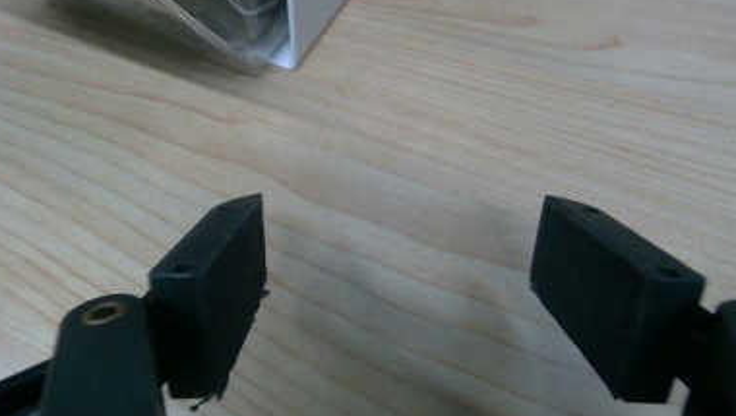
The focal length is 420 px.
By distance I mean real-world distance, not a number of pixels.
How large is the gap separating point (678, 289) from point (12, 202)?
17.9cm

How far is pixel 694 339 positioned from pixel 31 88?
0.22m

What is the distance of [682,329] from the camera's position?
0.222 ft

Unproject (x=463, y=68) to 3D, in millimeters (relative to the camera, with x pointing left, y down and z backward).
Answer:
(-37, -54, -162)

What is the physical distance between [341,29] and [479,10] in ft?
0.19

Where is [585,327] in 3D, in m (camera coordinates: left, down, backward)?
(-0.041, 0.023, -0.080)

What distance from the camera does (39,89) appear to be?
0.16 meters

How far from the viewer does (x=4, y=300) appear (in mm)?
118

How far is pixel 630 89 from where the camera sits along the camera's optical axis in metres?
0.15

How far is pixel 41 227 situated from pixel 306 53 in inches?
4.36

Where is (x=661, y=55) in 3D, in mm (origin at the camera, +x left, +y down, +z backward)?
(-113, -59, -164)

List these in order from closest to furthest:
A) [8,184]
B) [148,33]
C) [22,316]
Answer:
[22,316] → [8,184] → [148,33]

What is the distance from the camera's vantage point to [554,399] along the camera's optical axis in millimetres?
106

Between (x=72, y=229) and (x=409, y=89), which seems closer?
(x=72, y=229)

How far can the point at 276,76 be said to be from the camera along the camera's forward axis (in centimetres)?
16.1

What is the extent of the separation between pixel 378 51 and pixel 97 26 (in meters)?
0.12

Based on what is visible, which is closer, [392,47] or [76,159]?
[76,159]

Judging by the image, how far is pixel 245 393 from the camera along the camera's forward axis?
0.11 m

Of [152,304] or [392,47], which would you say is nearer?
[152,304]

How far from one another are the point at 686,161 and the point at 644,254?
93 mm

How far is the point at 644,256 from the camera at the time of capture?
70mm

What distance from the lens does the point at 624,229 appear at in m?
0.08

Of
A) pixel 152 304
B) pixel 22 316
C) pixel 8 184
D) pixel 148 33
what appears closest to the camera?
pixel 152 304
